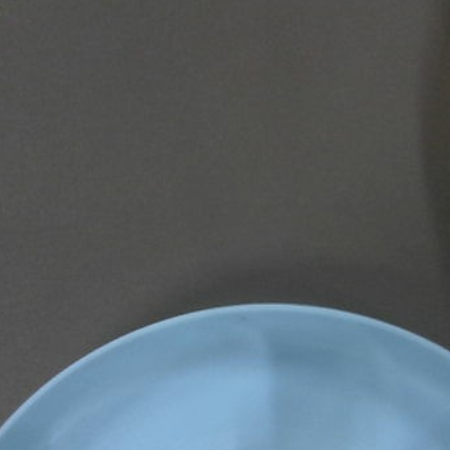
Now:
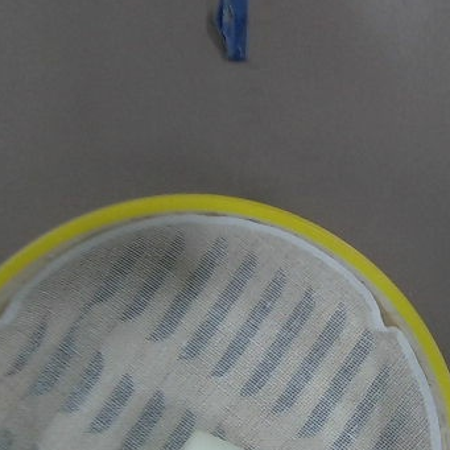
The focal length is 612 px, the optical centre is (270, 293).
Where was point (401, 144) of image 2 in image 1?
out of view
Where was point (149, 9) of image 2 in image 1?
out of view
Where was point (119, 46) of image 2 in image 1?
out of view
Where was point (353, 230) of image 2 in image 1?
out of view
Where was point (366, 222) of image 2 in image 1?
out of view
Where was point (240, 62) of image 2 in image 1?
out of view
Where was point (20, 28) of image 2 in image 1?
out of view
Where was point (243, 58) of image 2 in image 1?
out of view
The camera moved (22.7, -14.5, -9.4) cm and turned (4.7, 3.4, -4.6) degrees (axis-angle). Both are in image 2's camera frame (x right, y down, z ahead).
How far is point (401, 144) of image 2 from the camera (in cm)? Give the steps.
In image 1: out of view, so can't triangulate
Estimated depth ≈ 29.7 cm
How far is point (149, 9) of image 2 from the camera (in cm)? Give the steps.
In image 1: out of view, so can't triangulate
Estimated depth ≈ 29.3 cm
